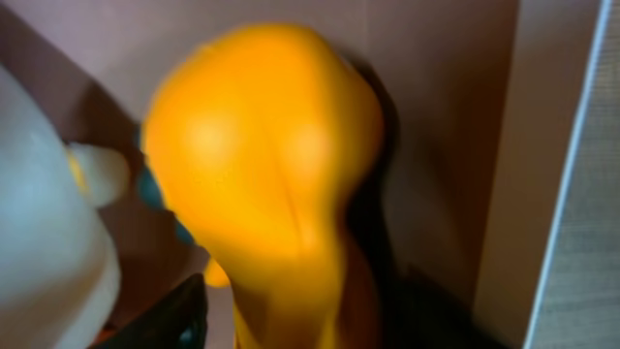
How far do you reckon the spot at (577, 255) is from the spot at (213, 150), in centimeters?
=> 22
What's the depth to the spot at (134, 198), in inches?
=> 5
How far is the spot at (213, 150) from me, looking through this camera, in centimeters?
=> 7
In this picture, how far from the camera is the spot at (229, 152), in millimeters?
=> 67
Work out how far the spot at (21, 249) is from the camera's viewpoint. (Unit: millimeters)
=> 81
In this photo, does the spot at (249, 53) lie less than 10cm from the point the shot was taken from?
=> yes
